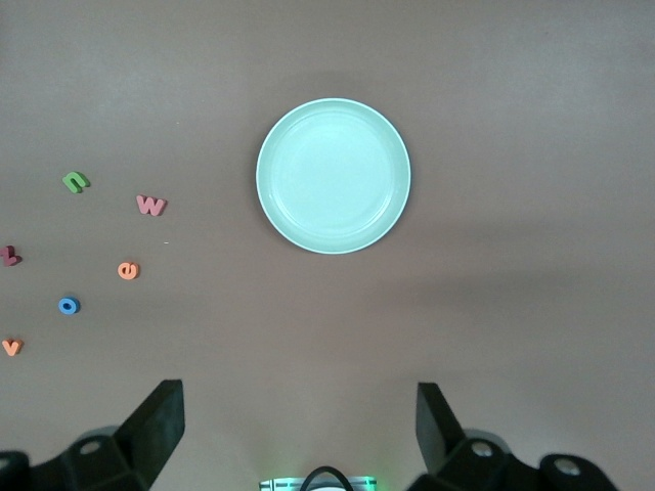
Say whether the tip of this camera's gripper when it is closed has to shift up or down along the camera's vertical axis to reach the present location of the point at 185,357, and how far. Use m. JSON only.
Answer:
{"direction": "down", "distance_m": 0.109}

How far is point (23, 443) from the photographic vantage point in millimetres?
637

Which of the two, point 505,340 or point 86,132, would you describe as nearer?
point 86,132

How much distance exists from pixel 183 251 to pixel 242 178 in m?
0.134

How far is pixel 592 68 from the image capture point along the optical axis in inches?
19.73

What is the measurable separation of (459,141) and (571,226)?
20.6 cm

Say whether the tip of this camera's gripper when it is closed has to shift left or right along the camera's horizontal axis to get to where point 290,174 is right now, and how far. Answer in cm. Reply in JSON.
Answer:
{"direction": "left", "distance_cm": 4.2}

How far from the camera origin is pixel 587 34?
1.612ft

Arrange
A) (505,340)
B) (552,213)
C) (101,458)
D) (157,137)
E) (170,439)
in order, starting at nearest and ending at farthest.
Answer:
(101,458), (170,439), (157,137), (552,213), (505,340)

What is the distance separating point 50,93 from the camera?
0.498 meters

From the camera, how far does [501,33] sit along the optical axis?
48.9 centimetres

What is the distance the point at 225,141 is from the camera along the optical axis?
0.518 m

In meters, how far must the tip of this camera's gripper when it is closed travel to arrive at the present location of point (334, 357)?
0.454

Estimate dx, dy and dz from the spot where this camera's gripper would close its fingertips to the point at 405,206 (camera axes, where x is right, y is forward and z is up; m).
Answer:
(0.115, 0.380, 0.116)

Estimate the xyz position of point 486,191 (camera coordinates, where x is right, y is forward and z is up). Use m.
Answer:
(0.214, 0.541, 0.076)

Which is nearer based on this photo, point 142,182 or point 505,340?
point 142,182

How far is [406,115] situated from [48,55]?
0.454m

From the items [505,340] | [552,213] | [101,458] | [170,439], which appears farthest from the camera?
[505,340]

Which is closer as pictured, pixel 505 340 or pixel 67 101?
pixel 67 101

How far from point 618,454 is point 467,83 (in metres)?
0.658

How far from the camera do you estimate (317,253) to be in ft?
1.838

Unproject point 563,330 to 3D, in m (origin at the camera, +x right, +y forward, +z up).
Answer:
(0.355, 0.598, -0.128)

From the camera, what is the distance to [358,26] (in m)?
0.484

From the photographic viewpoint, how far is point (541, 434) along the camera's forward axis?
0.647m

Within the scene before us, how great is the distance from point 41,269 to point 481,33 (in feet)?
2.212

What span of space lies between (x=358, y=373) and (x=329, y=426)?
0.107 metres

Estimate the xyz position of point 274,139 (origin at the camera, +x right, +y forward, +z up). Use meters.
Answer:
(-0.070, 0.501, 0.136)
